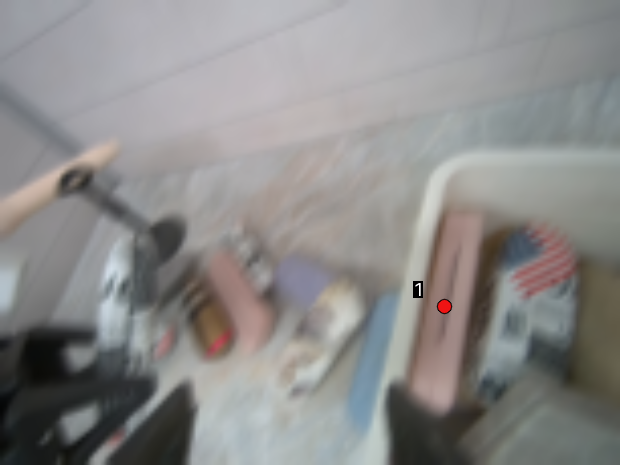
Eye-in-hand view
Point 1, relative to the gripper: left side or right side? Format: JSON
{"result": "right"}
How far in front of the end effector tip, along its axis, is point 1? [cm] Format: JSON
{"result_cm": 11}
